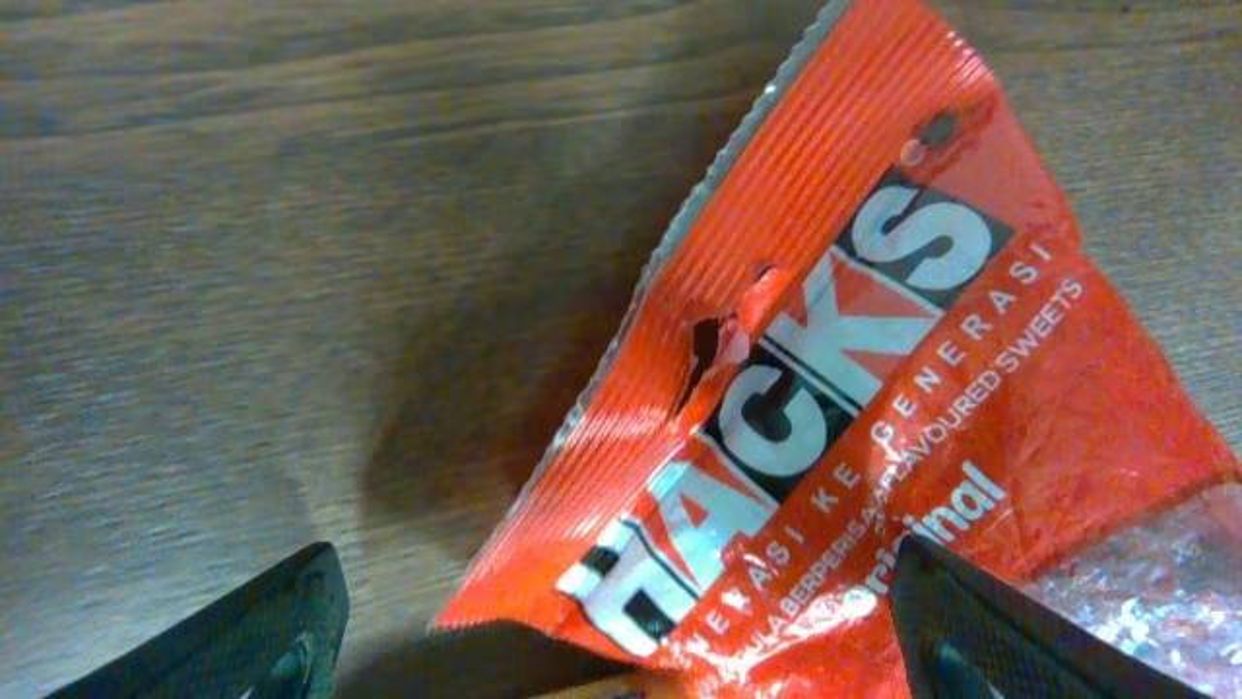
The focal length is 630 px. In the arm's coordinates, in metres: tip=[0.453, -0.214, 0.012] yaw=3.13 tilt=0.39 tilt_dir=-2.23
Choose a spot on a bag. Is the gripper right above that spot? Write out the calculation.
Bag: at (885, 375)
Where the gripper would land: (613, 569)
Offset right in the picture ≈ 0.037 m
Offset up in the picture ≈ 0.031 m
Picture right, in the arm's axes = (cos(yaw), sin(yaw)) = (cos(3.13), sin(3.13)) = (-1.000, 0.012)
Picture up, in the arm's axes = (-sin(yaw), cos(yaw)) = (-0.012, -1.000)
Move = offset right * picture right + offset up * picture up = 0.037 * (-1.000, 0.012) + 0.031 * (-0.012, -1.000) = (-0.037, -0.031) m
Target = tip + move = (0.453, -0.214) + (-0.037, -0.031) = (0.416, -0.245) m
Length of the move = sqrt((-0.037)^2 + (-0.031)^2) = 0.048 m
Lined up (within 0.02 m)? 0.048 >= 0.02, so no
